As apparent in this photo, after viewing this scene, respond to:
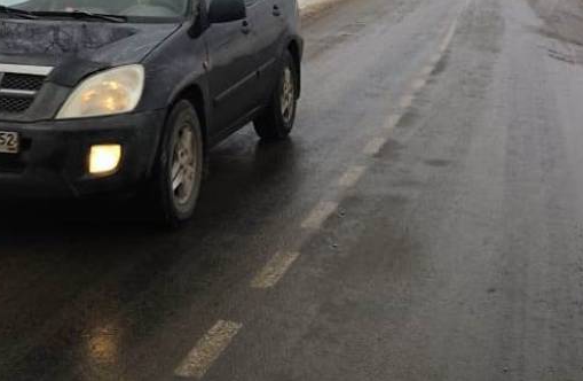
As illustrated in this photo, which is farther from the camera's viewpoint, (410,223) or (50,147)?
(410,223)

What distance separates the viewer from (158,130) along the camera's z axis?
5654 millimetres

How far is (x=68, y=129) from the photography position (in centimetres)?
527

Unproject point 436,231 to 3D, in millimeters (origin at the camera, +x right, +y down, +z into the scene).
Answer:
(830, 229, 6130)

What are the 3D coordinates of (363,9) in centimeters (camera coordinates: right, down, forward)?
(147, -372, 2123)

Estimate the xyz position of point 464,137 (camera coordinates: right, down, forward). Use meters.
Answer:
(1.41, -0.45, 8.69)

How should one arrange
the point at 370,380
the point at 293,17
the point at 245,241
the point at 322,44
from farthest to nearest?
the point at 322,44, the point at 293,17, the point at 245,241, the point at 370,380

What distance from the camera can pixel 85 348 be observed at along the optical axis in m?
4.26

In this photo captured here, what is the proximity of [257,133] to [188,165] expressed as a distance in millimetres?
2424

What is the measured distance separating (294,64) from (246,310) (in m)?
4.33

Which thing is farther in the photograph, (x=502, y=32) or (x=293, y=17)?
(x=502, y=32)

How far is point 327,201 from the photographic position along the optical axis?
6.71 m

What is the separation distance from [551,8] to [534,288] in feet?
57.0

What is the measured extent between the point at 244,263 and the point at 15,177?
130cm

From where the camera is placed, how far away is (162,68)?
5798 mm

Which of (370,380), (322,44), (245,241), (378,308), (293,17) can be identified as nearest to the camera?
(370,380)

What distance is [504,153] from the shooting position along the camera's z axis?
26.7 feet

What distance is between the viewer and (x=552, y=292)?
17.1 feet

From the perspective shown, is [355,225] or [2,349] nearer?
[2,349]

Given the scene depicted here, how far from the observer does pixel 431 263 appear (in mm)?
5568

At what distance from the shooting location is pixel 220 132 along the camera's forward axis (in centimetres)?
678

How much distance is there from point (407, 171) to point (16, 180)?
10.5 ft

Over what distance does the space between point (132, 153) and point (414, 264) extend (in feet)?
5.25
